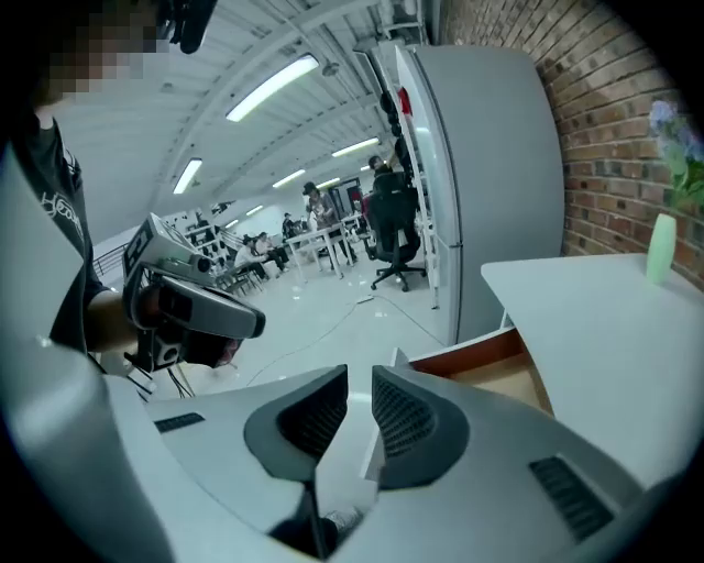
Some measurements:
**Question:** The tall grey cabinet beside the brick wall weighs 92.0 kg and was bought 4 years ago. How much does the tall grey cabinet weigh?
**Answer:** The tall grey cabinet weighs 92.0 kg.

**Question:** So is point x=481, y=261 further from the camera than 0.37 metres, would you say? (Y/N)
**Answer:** Y.

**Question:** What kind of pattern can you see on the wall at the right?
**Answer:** The wall has a pattern of bricks laid in rows with visible mortar lines.

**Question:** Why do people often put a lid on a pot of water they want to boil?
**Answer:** To trap heat so it boils faster

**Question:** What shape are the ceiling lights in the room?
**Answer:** The ceiling lights are long and narrow, like straight bars.

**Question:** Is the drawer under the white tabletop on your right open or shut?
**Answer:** Open

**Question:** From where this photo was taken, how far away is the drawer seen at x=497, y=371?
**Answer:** 0.31 metres.

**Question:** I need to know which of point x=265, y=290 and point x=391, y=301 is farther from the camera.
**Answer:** Point x=265, y=290.

